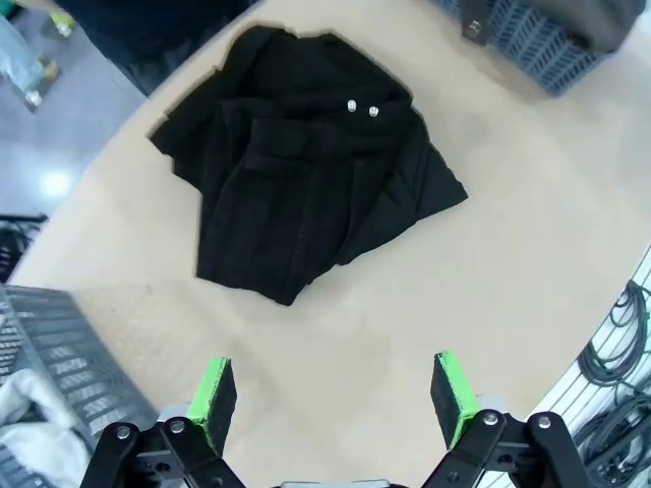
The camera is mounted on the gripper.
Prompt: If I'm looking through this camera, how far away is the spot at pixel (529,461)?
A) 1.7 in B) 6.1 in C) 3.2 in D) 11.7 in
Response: C)

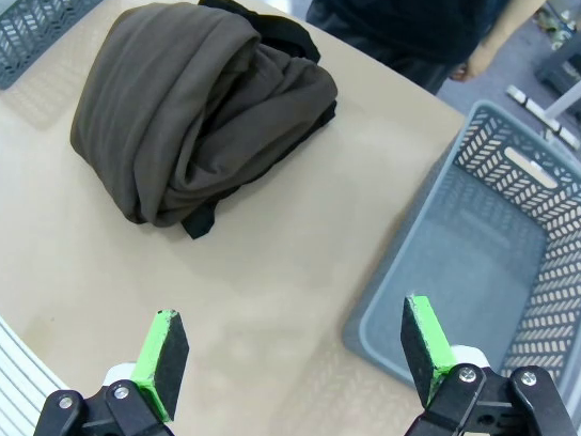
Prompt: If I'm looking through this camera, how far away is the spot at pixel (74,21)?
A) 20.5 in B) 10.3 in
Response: A)

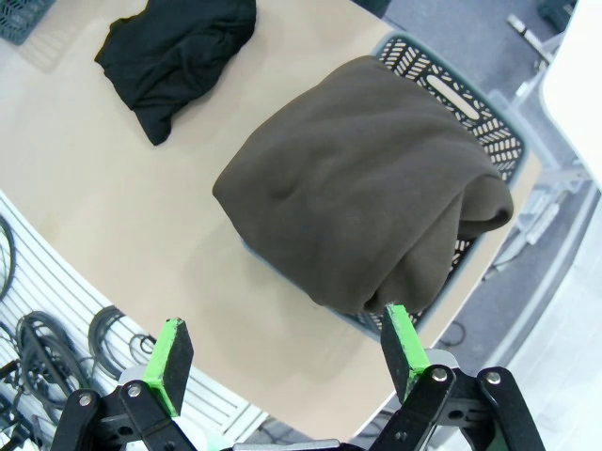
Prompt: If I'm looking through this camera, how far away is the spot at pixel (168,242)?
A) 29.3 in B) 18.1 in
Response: B)

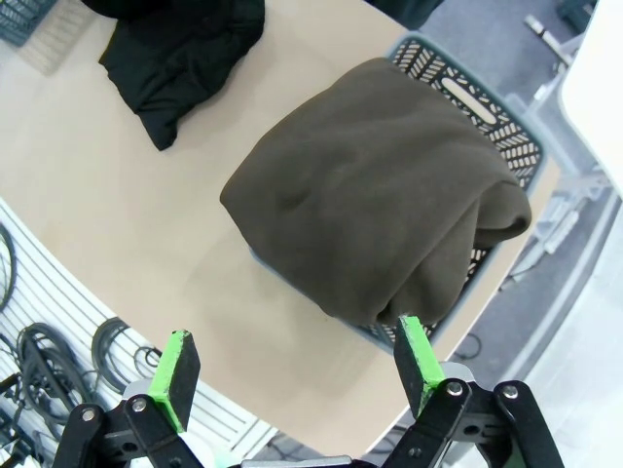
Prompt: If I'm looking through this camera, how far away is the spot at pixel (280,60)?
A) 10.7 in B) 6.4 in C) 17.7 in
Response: C)

